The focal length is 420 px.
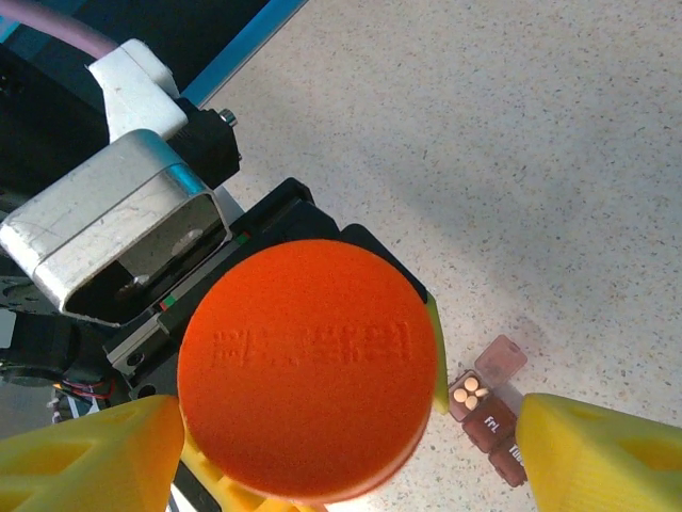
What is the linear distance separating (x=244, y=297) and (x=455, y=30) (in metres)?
0.523

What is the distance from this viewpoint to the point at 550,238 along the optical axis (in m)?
0.375

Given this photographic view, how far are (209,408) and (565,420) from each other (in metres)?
0.064

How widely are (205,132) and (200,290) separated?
61 millimetres

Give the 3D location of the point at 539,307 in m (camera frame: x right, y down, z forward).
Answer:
(0.171, 0.041, 0.360)

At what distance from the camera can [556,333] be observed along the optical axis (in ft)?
1.143

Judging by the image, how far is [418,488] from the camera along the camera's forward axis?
1.140 ft

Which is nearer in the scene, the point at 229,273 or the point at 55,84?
the point at 229,273

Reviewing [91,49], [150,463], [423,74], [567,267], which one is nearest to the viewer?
[150,463]

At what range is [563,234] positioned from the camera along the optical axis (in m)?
0.373

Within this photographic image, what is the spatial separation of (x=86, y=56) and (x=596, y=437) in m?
0.707

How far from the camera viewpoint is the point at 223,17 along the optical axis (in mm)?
644

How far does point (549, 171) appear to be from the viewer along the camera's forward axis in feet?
1.299

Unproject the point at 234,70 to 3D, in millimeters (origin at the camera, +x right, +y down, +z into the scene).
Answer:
(-164, -289, 633)

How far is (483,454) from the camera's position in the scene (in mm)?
338

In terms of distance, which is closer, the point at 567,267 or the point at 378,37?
the point at 567,267

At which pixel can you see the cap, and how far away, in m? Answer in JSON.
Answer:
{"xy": [304, 368], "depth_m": 0.075}

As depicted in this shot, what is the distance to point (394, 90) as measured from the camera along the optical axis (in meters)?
0.500
